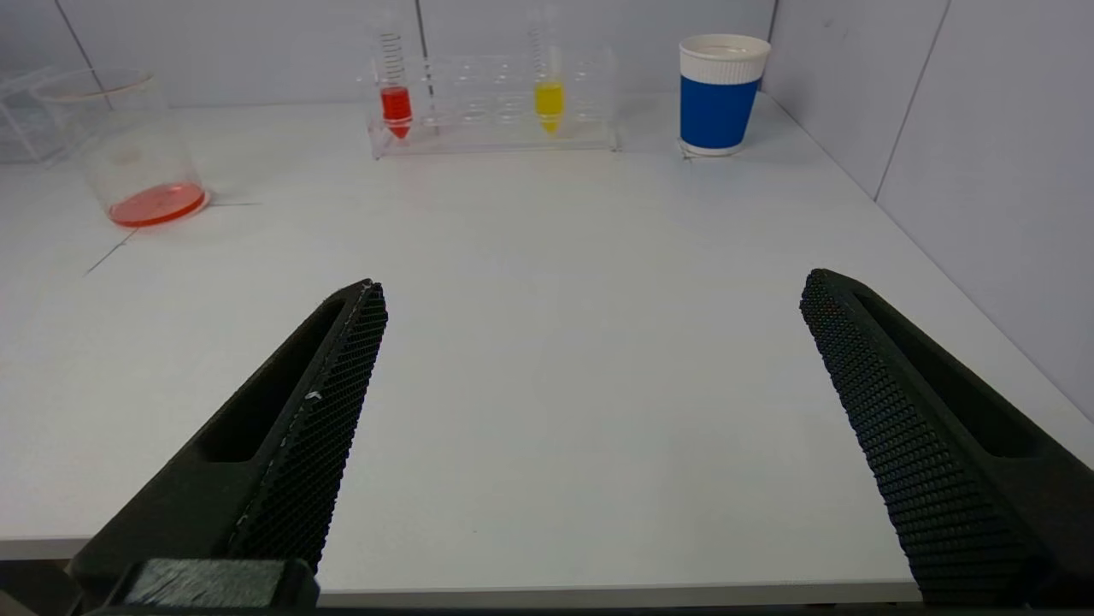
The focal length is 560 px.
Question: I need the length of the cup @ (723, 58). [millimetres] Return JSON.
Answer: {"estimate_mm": 111}

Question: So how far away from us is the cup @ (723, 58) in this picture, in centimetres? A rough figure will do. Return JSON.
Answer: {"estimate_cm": 46}

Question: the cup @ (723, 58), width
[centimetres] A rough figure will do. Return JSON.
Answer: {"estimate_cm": 6}

